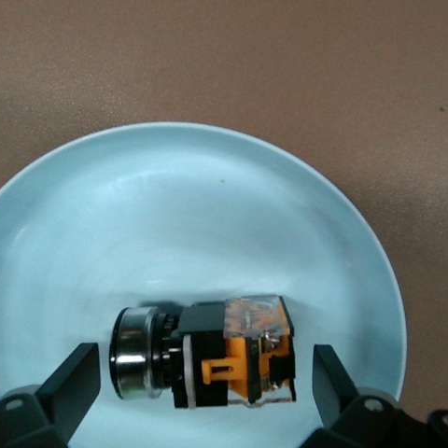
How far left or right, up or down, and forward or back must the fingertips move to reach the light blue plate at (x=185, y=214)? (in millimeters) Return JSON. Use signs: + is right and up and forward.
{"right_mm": -8, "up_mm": 69, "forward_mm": -9}
